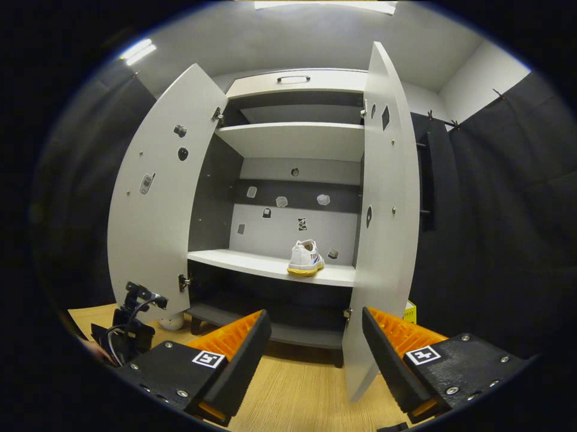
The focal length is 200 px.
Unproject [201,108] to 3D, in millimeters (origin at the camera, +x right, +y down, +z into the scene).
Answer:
(-275, -366, 450)

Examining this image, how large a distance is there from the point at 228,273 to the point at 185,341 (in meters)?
0.38

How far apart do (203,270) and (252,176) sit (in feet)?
1.55

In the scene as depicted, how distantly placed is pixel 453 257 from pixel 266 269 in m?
0.83

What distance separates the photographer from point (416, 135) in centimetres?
79.2

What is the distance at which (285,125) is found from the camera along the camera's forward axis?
20.05 inches

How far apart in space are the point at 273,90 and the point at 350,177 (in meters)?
0.47

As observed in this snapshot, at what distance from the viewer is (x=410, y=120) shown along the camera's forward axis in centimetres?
17.1

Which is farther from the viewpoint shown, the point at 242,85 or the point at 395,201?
the point at 242,85

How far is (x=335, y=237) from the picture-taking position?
70.3 cm

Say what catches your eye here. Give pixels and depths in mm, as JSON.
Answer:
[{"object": "shoe cabinet", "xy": [294, 84], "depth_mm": 497}]

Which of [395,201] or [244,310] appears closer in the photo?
[395,201]

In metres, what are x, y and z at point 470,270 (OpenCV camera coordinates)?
(0.797, 0.275, 0.529)

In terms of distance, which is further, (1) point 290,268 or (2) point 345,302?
(2) point 345,302

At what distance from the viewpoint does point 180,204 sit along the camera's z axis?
18.64 inches

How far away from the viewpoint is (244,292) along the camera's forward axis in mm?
711

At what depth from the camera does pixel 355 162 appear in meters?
0.72

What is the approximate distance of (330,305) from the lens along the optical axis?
0.62m
